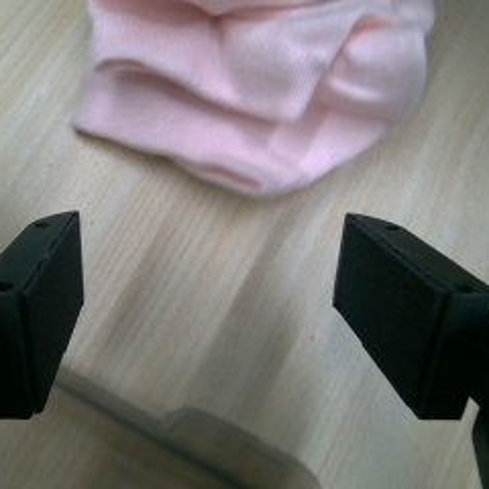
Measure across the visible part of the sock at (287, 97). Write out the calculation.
Physical size ≈ 10.5 cm
Edge pixels: (82, 97), (418, 97)
Apparent size = 418 − 82 = 336 px
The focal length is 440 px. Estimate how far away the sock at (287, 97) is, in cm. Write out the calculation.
Depth = focal length × physical size / apparent size = 440 × 10.5 / 336 = 13.8 cm
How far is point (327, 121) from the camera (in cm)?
13.9
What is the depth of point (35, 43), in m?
0.143
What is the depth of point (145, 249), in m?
0.129
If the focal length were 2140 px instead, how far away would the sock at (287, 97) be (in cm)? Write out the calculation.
Depth = focal length × physical size / apparent size = 2140 × 10.5 / 336 = 66.9 cm
